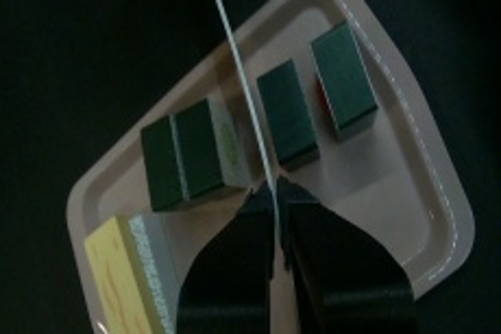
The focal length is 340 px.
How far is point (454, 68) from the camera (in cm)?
19.3
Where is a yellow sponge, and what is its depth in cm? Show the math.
Location: (136, 332)
Edge pixels: (105, 315), (151, 300)
Size in the image = √((151 - 105)² + (315 - 300)²) = 48 px
Actual size ≈ 2.8 cm
Depth = focal length · actual size / size in the image = 340 · 2.8 / 48 = 19.8 cm
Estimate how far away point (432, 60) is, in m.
0.197
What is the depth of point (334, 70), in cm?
17.2
